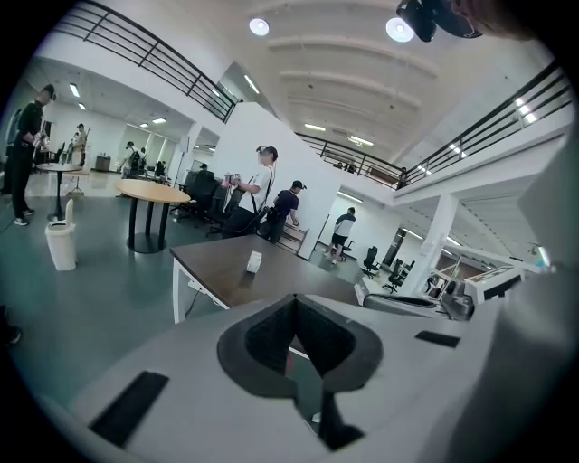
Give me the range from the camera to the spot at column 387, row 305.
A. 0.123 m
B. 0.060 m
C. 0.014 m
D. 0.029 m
A
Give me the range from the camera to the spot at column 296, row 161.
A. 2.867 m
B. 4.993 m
A
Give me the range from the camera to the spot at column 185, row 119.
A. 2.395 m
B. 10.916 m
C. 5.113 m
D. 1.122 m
A
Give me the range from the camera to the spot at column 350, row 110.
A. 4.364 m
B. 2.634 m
A
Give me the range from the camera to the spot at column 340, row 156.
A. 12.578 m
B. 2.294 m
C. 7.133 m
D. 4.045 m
D
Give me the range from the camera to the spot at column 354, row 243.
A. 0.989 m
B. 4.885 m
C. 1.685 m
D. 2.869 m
B
